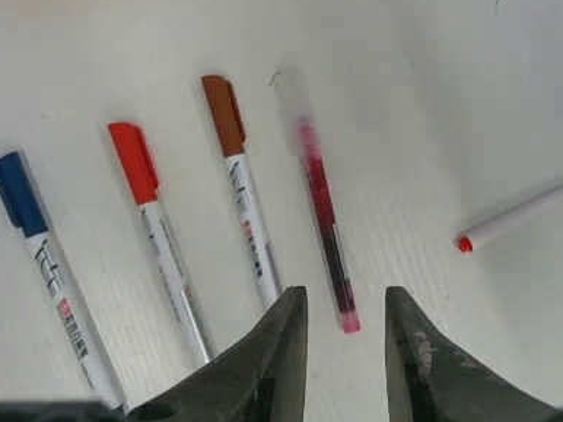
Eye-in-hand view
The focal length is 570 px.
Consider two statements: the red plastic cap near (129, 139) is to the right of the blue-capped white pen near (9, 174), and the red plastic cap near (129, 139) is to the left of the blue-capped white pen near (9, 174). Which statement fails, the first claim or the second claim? The second claim.
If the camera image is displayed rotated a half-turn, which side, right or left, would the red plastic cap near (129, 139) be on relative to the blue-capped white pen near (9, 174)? Left.
